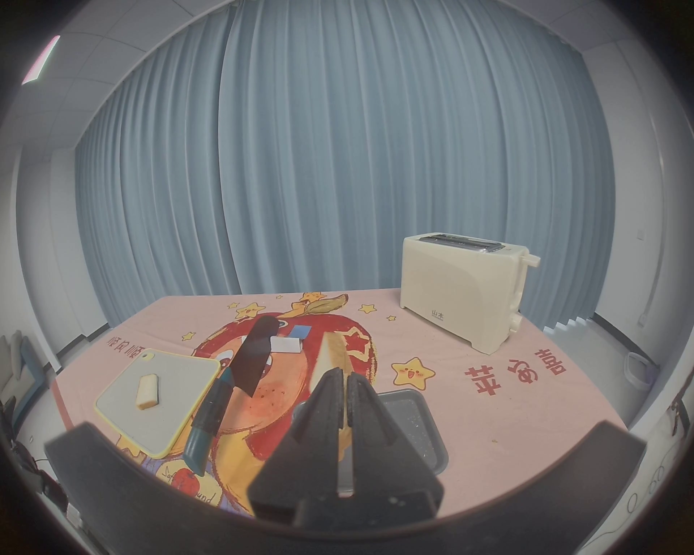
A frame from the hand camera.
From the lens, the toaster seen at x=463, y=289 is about 0.26 m away.
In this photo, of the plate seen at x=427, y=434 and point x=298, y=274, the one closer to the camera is the plate seen at x=427, y=434.
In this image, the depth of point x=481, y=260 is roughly 0.23 m.
